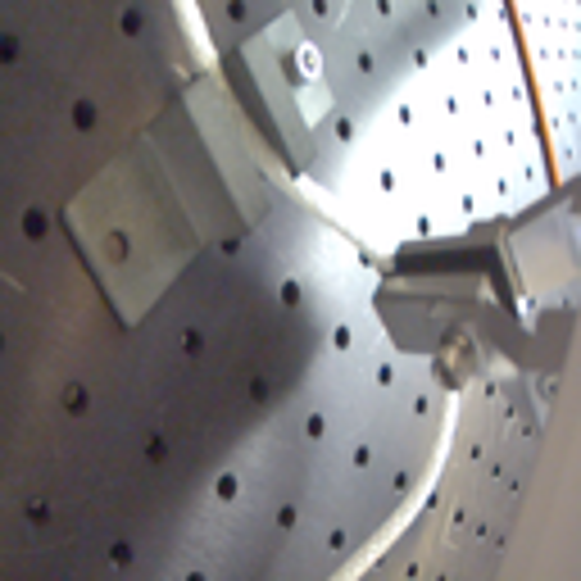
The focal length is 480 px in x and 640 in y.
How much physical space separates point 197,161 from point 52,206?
0.038m

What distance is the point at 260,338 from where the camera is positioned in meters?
0.145

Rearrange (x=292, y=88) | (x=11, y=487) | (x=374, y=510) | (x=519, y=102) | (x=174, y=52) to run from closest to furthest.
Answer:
(x=11, y=487)
(x=174, y=52)
(x=292, y=88)
(x=374, y=510)
(x=519, y=102)

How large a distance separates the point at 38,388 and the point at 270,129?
2.98 inches

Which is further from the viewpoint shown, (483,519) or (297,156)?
(483,519)

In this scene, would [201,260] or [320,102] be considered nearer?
[201,260]

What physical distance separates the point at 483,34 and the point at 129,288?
0.668ft

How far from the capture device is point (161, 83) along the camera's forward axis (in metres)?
0.125

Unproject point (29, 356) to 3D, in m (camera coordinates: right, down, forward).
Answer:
(-0.065, 0.011, 0.105)

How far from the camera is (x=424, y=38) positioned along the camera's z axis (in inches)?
7.60

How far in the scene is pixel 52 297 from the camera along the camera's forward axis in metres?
0.108

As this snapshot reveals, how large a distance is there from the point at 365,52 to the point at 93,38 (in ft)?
0.333

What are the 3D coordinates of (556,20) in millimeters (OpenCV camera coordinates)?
(188, -149, 289)

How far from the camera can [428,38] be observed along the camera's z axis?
7.67 inches

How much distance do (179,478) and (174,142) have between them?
0.069 m

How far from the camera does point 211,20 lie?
13.4 cm

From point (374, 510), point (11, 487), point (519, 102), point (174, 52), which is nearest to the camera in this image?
point (11, 487)

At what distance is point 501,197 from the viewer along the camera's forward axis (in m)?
0.229

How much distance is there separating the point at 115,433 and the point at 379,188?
0.113 metres

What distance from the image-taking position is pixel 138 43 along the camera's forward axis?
12.0 cm

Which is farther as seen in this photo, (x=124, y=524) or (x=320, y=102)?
(x=320, y=102)

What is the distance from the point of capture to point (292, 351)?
15.2 centimetres

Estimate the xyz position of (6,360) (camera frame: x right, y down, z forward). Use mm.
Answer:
(-70, 12, 101)
